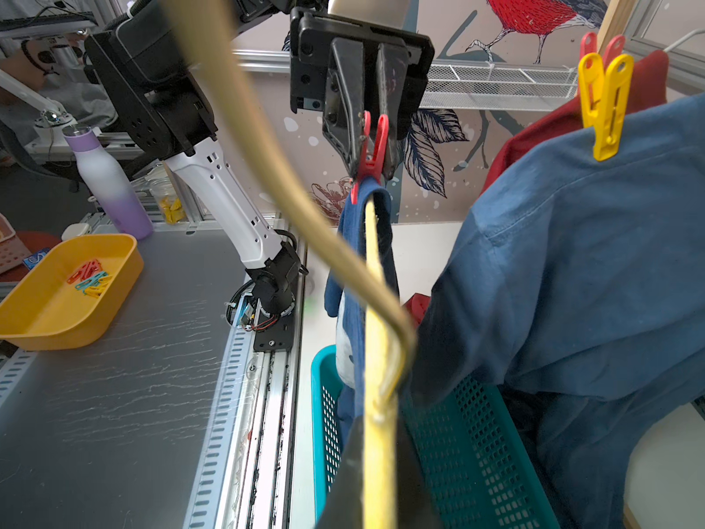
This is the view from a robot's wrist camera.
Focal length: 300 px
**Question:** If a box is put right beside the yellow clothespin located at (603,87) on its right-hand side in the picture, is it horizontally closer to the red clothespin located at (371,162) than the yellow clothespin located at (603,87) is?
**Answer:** no

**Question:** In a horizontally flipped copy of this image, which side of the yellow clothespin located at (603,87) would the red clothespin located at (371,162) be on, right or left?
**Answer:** right

